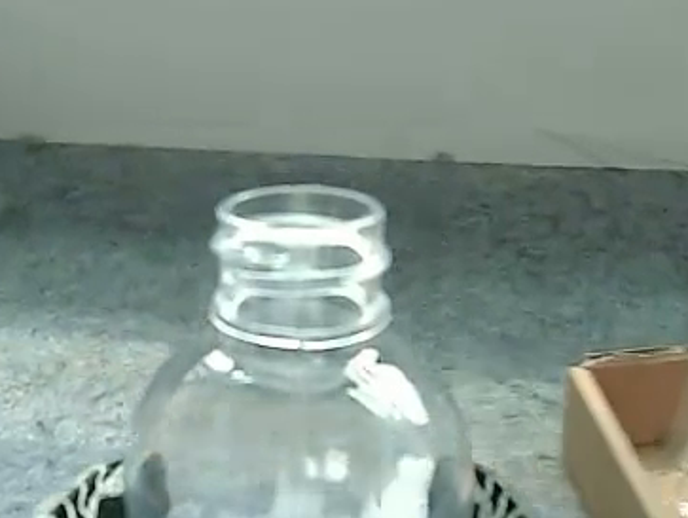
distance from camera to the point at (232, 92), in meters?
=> ~0.477 meters
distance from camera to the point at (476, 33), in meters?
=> ~0.441 meters
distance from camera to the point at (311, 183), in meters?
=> ~0.462 meters
